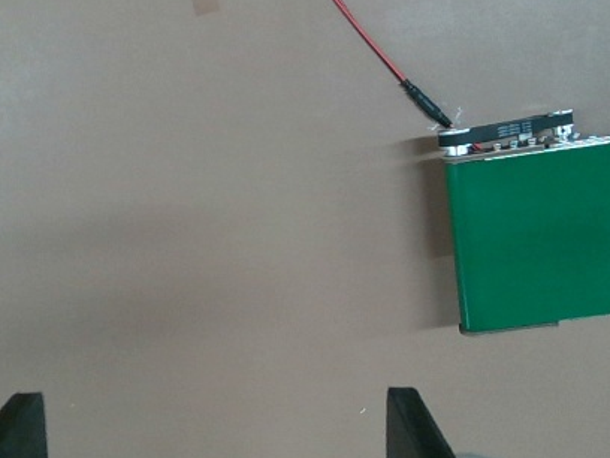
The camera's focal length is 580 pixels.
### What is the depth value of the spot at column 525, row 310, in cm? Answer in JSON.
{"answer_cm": 51.7}

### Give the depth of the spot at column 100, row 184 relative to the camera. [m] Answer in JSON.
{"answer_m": 0.552}

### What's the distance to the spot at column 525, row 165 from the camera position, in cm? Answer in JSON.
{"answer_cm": 49.0}

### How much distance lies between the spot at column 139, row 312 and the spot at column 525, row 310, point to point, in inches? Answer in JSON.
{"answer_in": 14.2}

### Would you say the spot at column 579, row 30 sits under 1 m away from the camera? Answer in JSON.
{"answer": true}

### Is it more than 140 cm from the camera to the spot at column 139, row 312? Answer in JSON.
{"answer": false}

